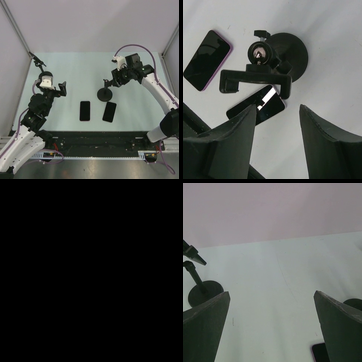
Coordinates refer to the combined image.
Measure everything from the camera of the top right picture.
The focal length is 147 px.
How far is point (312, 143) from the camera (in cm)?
9.0
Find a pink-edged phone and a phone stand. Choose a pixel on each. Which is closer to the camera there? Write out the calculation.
Pink-edged phone: at (207, 60), depth ≈ 35.5 cm
Phone stand: at (286, 55), depth ≈ 31.8 cm
Compare the depths: 31.8 < 35.5
Answer: phone stand
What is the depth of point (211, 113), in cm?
38.4
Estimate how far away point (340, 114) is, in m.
0.33
